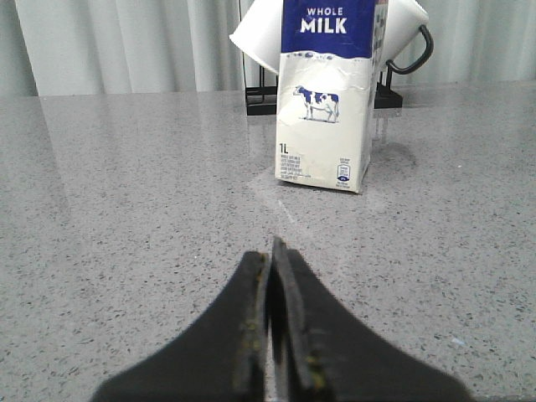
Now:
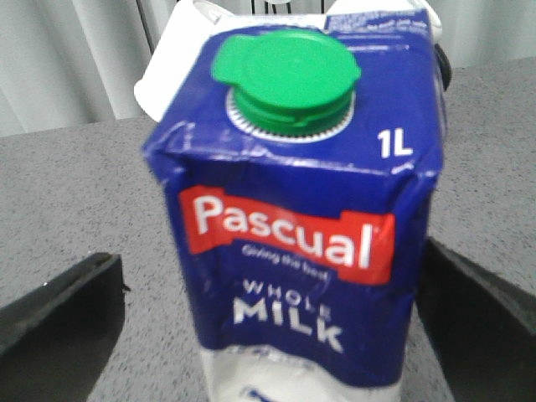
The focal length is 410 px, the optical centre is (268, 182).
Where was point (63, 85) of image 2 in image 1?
[165, 60]
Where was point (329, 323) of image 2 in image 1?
[341, 20]
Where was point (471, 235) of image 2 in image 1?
[438, 136]
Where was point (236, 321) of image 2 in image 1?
[301, 31]
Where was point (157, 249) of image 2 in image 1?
[228, 132]
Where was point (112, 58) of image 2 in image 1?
[204, 43]
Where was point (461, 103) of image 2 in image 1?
[448, 95]
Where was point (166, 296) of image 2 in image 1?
[234, 144]
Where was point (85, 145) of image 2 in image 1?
[175, 97]
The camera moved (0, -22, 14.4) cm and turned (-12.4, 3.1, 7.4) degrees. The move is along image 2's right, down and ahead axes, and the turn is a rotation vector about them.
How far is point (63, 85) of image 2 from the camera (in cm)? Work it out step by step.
Match in image 1: (165, 60)
Lens distortion: small
Without the rotation = (165, 60) rotated by (12.4, -3.1, -7.4) degrees = (108, -30)
Parallax in y = -30 − 85 = -115 px
Pixels from centre = -30 − 182 = -212 px
Depth = (focal length × move down − pixels from centre × move ahead) ÷ parallax = (410 × (-22) − (-212) × 14.4) ÷ (-115) = (-9020 − (-3052.8)) ÷ (-115) = -5967.2 ÷ (-115) = 51.9 cm
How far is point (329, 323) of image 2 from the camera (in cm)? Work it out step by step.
Match in image 1: (341, 20)
Lens distortion: small
Without the rotation = (341, 20) rotated by (12.4, -3.1, -7.4) degrees = (296, -100)
Parallax in y = -100 − 323 = -423 px
Pixels from centre = -100 − 182 = -282 px
Depth = (focal length × move down − pixels from centre × move ahead) ÷ parallax = (410 × (-22) − (-282) × 14.4) ÷ (-423) = (-9020 − (-4060.8)) ÷ (-423) = -4959.2 ÷ (-423) = 11.7 cm
